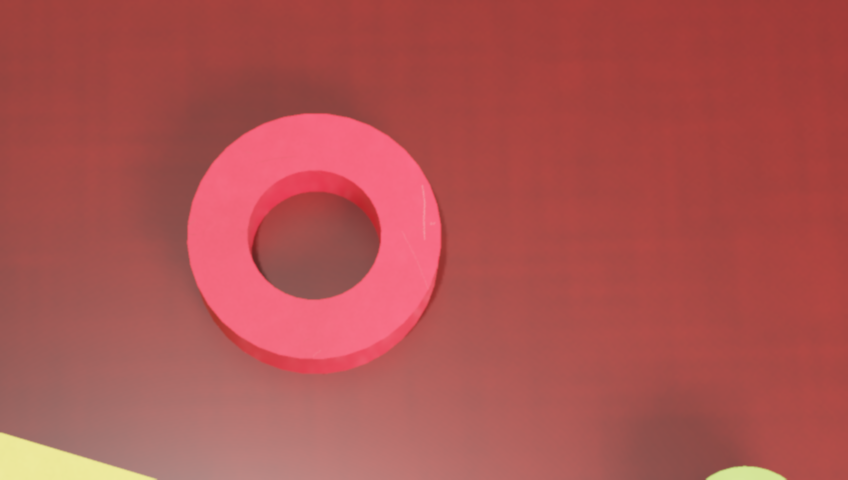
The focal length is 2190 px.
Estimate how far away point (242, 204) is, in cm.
52.5
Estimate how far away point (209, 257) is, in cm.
52.2
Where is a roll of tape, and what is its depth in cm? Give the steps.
Location: (291, 171)
Edges: (314, 114), (314, 373)
Size in the image = 373 - 114 = 259 px
True size ≈ 6.3 cm
Distance from the camera = focal length · true size / size in the image = 2190 · 6.3 / 259 = 53.3 cm
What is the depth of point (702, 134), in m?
0.55
